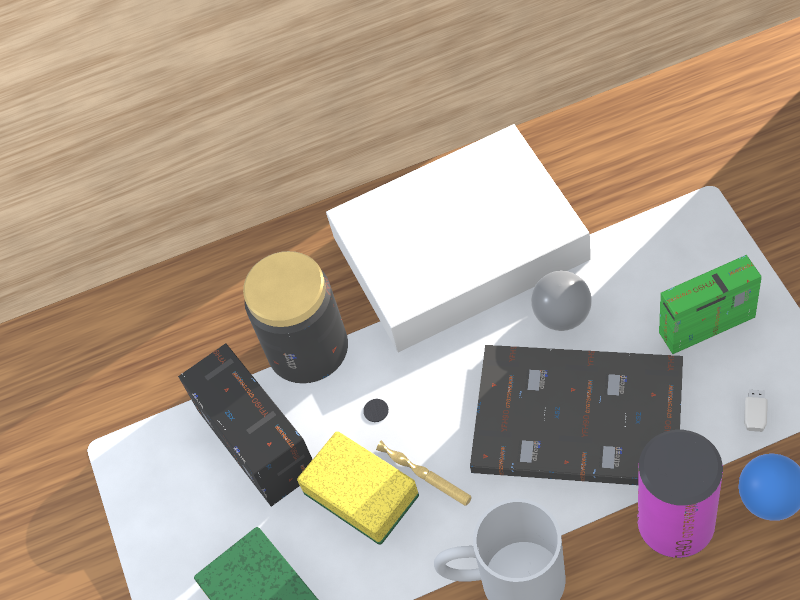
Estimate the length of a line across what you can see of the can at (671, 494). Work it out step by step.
True span ≈ 6.4 cm
Edges: (638, 494), (719, 494)
Apparent span = 719 − 638 = 81 px
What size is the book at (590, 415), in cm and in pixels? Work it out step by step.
True span ≈ 18.2 cm
Edges: (477, 409), (679, 421)
Apparent span = √((679 − 477)² + (421 − 409)²) = 202 px
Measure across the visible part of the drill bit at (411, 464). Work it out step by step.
True span ≈ 10.3 cm
Edges: (378, 444), (469, 501)
Apparent span = √((469 − 378)² + (501 − 444)²) = 107 px
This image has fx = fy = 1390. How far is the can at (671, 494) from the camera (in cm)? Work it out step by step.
Depth = focal length × true span / apparent span = 1390 × 6.4 / 81 = 109.8 cm
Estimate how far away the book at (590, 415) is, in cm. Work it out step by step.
Depth = focal length × true span / apparent span = 1390 × 18.2 / 202 = 125.2 cm
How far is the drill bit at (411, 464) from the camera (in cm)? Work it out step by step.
Depth = focal length × true span / apparent span = 1390 × 10.3 / 107 = 133.8 cm
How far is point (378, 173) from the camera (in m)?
1.693
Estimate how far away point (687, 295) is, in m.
1.241
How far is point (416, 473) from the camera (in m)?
1.259
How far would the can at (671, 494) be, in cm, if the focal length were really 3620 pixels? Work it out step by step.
Depth = focal length × true span / apparent span = 3620 × 6.4 / 81 = 286.0 cm
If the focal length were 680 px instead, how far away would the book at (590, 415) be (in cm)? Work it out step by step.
Depth = focal length × true span / apparent span = 680 × 18.2 / 202 = 61.3 cm
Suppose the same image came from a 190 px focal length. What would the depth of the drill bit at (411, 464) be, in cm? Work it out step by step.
Depth = focal length × true span / apparent span = 190 × 10.3 / 107 = 18.3 cm
